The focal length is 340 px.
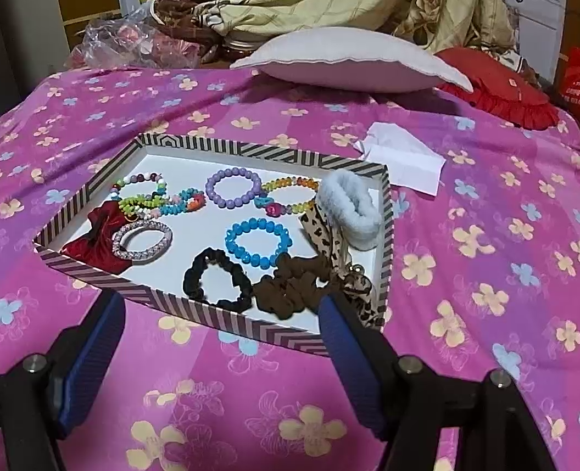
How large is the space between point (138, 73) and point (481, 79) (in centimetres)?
83.7

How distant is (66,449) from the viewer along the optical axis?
17.0 cm

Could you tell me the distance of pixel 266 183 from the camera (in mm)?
389

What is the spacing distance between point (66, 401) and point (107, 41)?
3.268ft

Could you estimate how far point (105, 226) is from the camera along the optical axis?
0.32m

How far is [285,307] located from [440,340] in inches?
5.49

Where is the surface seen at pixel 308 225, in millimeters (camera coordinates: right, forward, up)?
(18, 320, 9)

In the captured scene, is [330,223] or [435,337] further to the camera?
[330,223]

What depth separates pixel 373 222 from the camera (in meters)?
0.30

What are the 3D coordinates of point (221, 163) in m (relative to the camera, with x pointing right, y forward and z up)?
(-0.088, 0.422, 0.094)

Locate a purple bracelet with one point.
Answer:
(233, 188)

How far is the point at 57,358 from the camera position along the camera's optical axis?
66 millimetres

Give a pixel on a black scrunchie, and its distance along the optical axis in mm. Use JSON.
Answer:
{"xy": [218, 277], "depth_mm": 298}

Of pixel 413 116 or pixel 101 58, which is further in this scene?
pixel 101 58

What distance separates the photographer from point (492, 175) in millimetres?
445

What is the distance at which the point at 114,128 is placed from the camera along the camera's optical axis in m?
0.51

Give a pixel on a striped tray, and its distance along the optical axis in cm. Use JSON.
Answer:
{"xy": [174, 304], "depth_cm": 24.8}

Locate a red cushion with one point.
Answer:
(498, 90)

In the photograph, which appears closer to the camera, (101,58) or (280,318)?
(280,318)

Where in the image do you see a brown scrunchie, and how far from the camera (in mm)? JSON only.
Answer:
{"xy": [292, 282], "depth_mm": 277}

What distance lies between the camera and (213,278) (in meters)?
0.30

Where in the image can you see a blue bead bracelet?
[257,241]

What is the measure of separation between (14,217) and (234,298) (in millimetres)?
327
